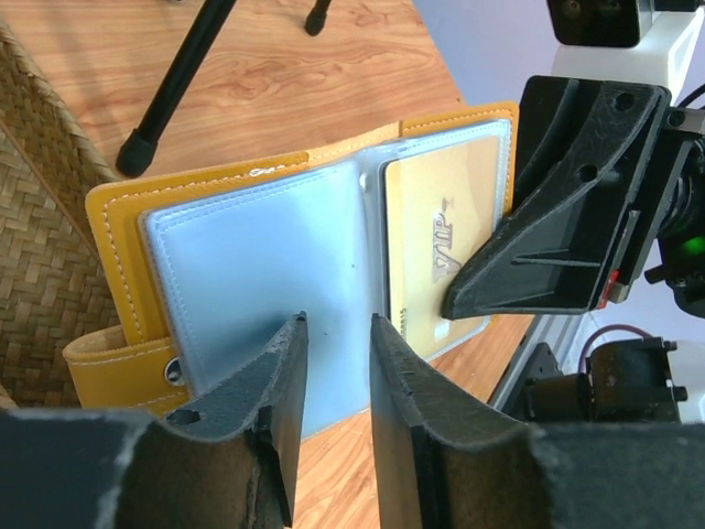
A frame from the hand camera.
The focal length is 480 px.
Is it the case that pixel (447, 152) is closer to the camera than pixel (172, 202)? Answer: nope
Pixel (386, 335) from pixel (447, 152), distance? Answer: 7.2 cm
In the actual world, pixel (255, 82) is how far from pixel (172, 202)? Answer: 31.1 cm
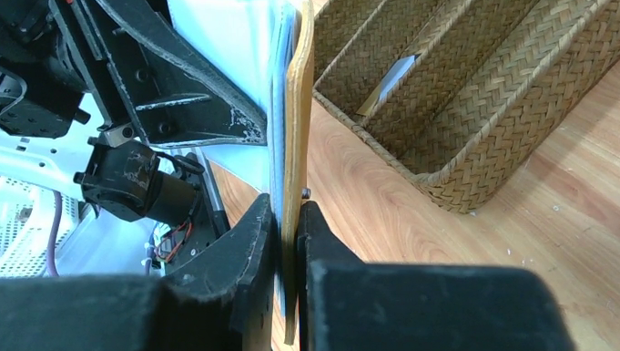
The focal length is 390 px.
Is it the case that pixel (64, 271) is closer to the camera than pixel (218, 107)? Answer: nope
Pixel (148, 201) from pixel (211, 227), distance? Answer: 8.2 cm
In the actual world, pixel (157, 27) is how far from pixel (64, 271)? Answer: 79.5 cm
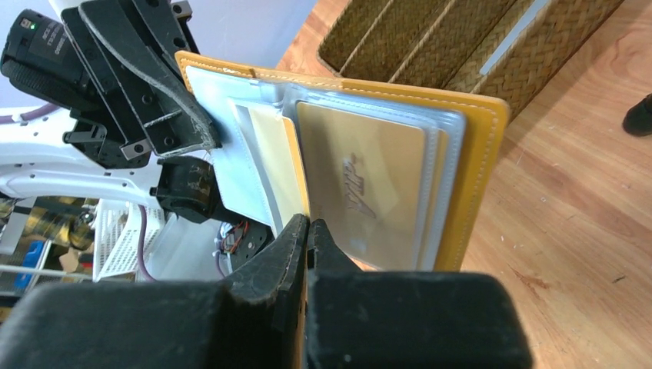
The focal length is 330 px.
Is it the case that pixel (484, 139) is closer to the camera than pixel (605, 147)? Answer: yep
Pixel (611, 275) from pixel (434, 177), distance? Answer: 16.5 cm
In the actual world, pixel (211, 241) is how far from pixel (202, 35)? Answer: 40.4 cm
